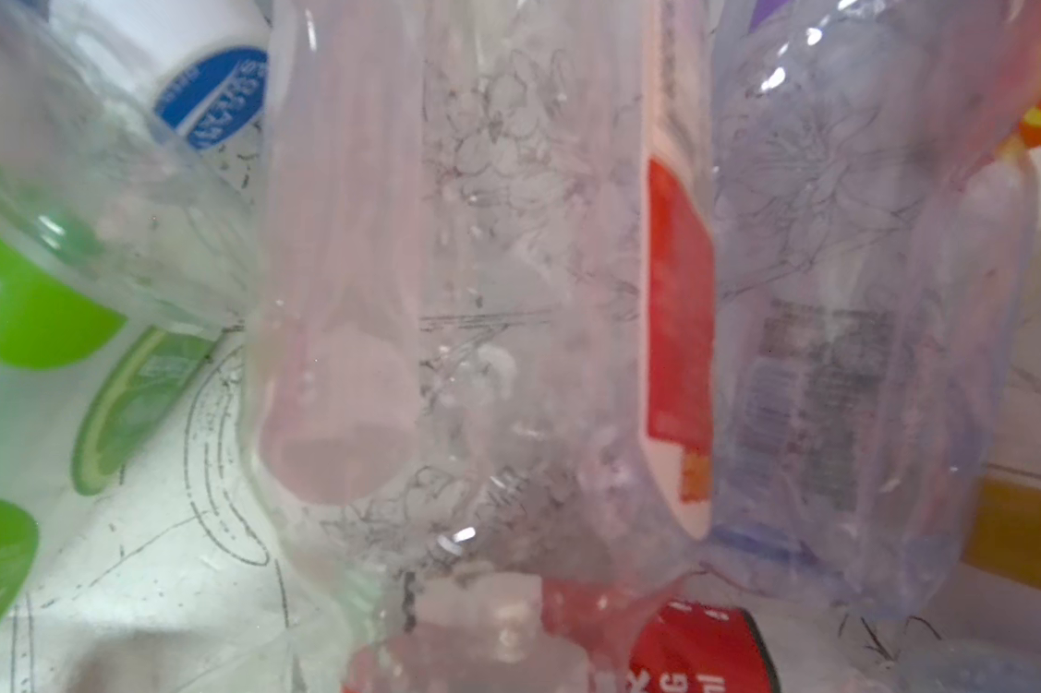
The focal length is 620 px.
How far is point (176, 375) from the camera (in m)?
0.120
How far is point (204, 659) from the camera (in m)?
0.138
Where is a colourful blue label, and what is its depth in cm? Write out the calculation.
Position in the image: (211, 100)
Opposite edges: (196, 64), (245, 125)
Size in pixels = sqrt((245 - 196)**2 + (125 - 64)**2) = 78 px
True size ~ 1.5 cm
Depth = focal length * true size / size in pixels = 620 * 1.5 / 78 = 11.9 cm
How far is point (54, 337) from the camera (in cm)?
8.8
